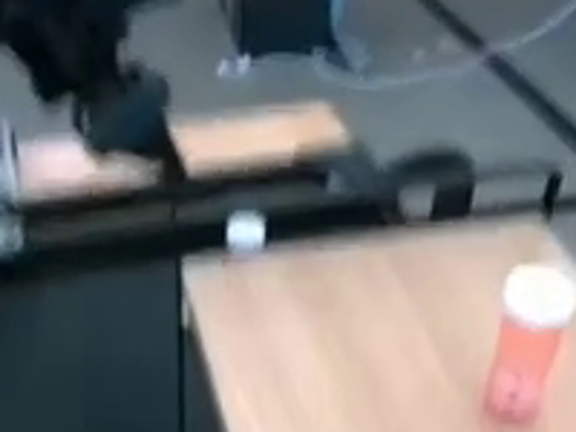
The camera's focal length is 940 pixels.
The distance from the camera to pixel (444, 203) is 787 mm.
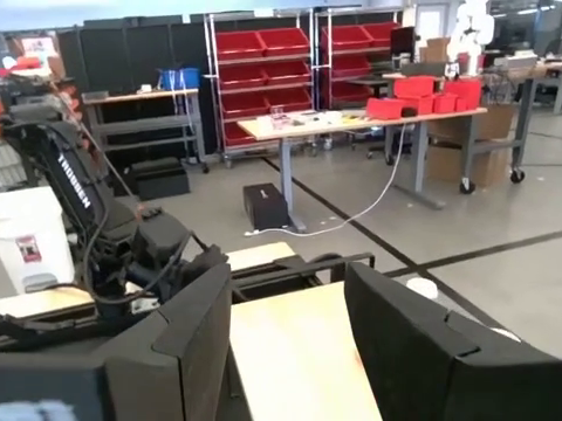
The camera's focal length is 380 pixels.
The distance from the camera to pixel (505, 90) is 3354 mm.
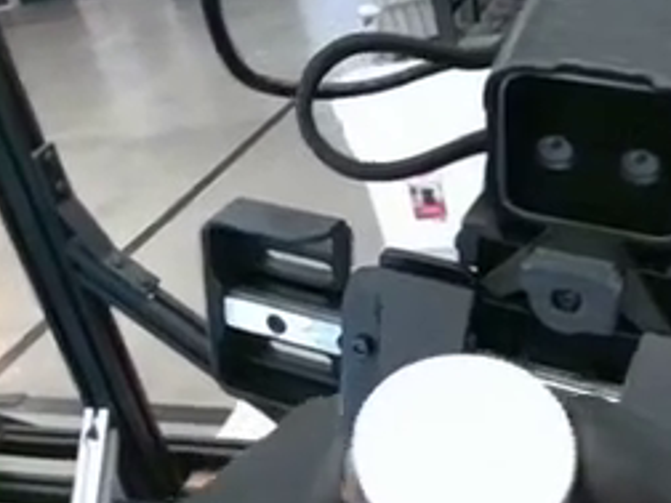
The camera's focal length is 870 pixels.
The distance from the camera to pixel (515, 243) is 211 mm.
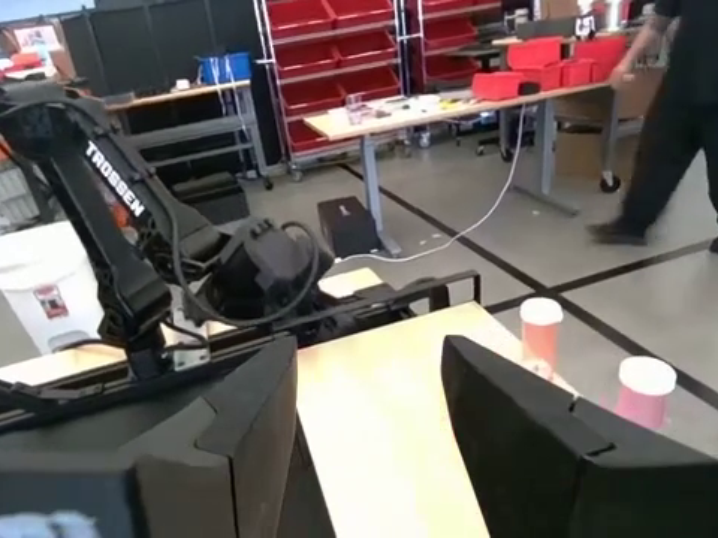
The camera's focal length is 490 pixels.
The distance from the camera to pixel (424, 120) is 2515 mm.
